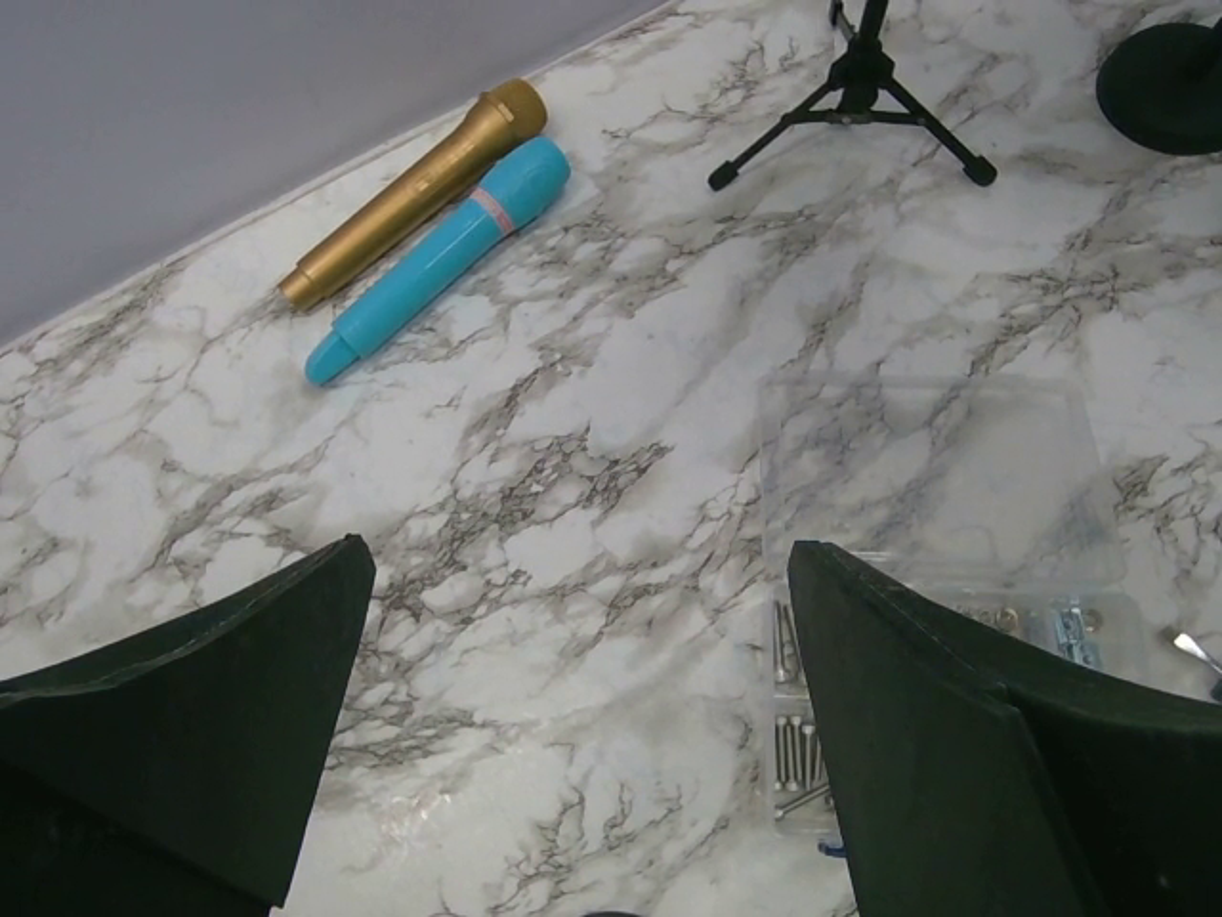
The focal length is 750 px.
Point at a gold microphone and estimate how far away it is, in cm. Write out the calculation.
Pixel: (506, 115)
Opposite edges: (285, 295), (536, 93)
Apparent size = √((536 − 285)² + (295 − 93)²) = 322 px
Physical size ≈ 23.0 cm
Depth = focal length × physical size ÷ apparent size = 750 × 23.0 ÷ 322 = 53.6 cm
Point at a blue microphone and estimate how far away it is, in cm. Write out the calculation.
Pixel: (524, 182)
Opposite edges: (315, 384), (559, 149)
Apparent size = √((559 − 315)² + (384 − 149)²) = 339 px
Physical size ≈ 23.4 cm
Depth = focal length × physical size ÷ apparent size = 750 × 23.4 ÷ 339 = 51.8 cm
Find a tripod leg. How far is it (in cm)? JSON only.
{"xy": [978, 167], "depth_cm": 52.1}
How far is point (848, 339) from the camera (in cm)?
50.3
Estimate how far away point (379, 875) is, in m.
0.42
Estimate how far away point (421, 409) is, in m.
0.51
